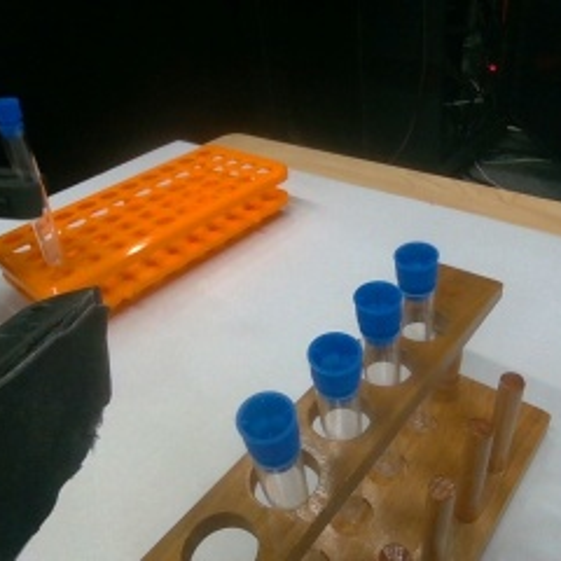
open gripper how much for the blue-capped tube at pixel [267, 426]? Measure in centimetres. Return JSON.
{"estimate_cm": 1.3}

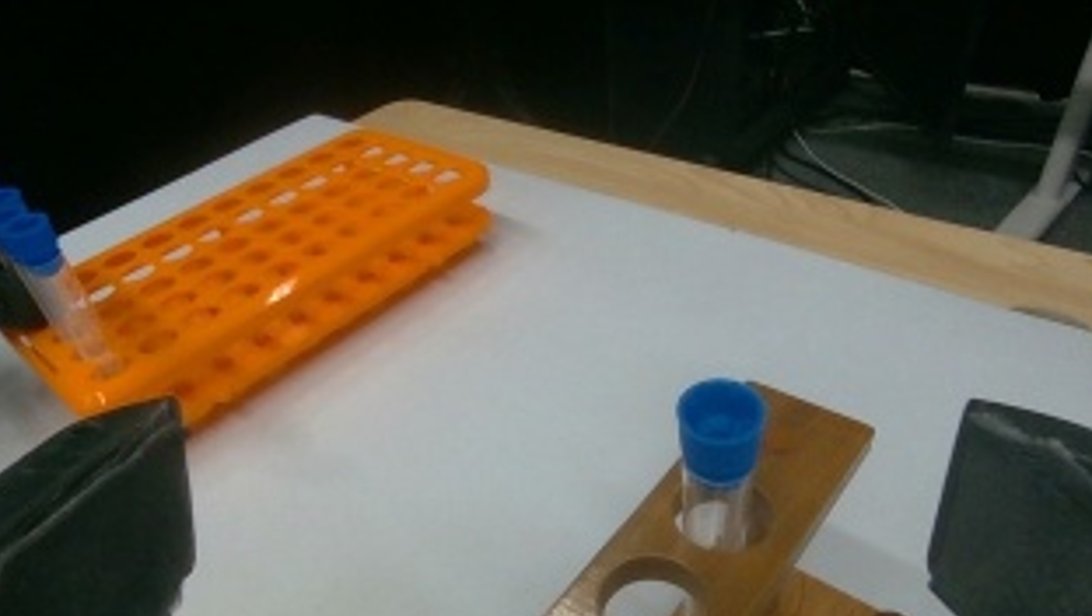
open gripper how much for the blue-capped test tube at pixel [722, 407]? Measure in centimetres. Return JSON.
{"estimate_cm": 1.3}

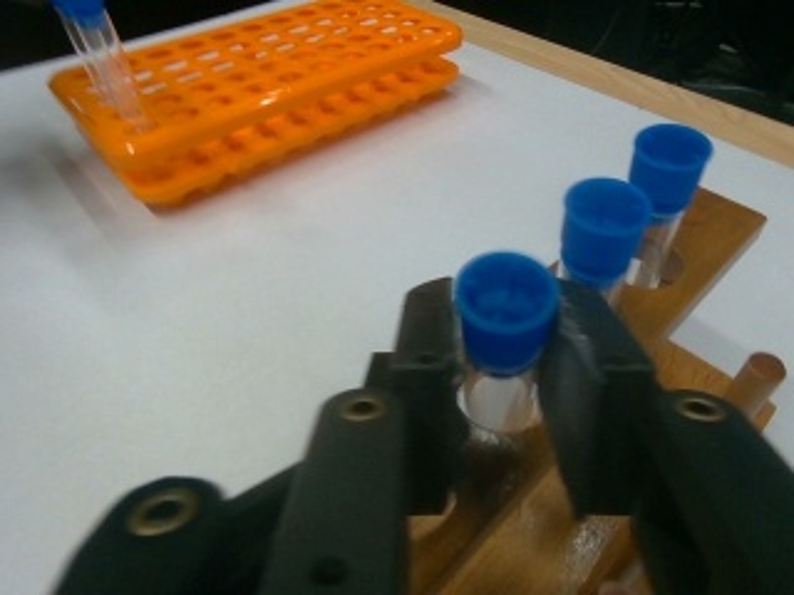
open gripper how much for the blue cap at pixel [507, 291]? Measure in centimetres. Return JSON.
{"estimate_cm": 1.4}

